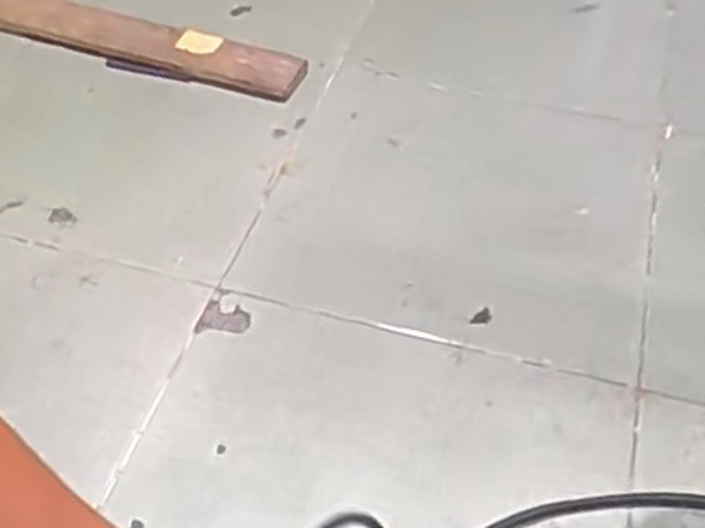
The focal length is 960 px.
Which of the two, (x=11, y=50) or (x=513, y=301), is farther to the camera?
(x=11, y=50)

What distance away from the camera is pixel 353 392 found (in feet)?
2.89

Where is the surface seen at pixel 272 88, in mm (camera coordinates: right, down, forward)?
(-102, -224, 1217)

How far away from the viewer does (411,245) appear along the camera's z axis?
3.378ft

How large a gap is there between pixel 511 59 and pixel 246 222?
628 mm

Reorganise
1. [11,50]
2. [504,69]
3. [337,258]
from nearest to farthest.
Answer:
[337,258], [11,50], [504,69]

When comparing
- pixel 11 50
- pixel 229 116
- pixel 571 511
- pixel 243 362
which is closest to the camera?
pixel 571 511

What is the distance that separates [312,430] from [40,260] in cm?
36.1

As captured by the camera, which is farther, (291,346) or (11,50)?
(11,50)

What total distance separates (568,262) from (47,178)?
58.7 centimetres

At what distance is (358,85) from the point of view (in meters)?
1.24

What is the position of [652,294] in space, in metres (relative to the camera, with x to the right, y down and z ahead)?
(0.308, 0.031, 1.007)

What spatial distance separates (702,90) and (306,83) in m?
0.69

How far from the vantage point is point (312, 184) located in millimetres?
1089

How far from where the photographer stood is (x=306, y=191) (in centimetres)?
108.4

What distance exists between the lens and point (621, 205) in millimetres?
1080

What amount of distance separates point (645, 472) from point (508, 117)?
1.703 feet

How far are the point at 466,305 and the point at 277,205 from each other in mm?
243

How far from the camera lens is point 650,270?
102.6cm

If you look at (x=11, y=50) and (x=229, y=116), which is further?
(x=11, y=50)

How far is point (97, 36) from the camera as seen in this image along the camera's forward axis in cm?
131.9

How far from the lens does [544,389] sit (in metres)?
0.89

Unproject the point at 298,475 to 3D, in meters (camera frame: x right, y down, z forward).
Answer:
(-0.045, 0.174, 0.809)
